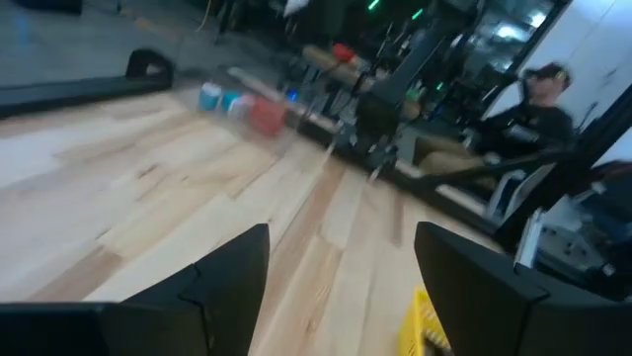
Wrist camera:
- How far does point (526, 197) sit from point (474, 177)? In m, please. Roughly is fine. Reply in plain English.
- The 3D distance between point (474, 177) and point (526, 197) comes to 0.11 meters.
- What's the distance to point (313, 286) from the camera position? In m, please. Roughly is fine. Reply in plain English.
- Seen from the camera, point (313, 286) lies at a depth of 0.35 meters.
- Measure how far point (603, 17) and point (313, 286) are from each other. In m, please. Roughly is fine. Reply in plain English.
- The direct distance between point (603, 17) and point (313, 286) works out to 4.77 meters.
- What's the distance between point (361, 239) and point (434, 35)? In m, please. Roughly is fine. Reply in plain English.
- The distance of point (361, 239) from point (434, 35) is about 0.46 meters.
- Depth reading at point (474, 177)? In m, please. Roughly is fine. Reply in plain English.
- In camera coordinates, point (474, 177) has a depth of 0.65 meters.
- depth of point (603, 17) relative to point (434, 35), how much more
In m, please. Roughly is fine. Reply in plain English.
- Relative to point (434, 35), point (603, 17) is further back by 2.79 meters.
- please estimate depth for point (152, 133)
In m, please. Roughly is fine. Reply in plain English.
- The estimated depth of point (152, 133) from the camera is 0.46 meters.
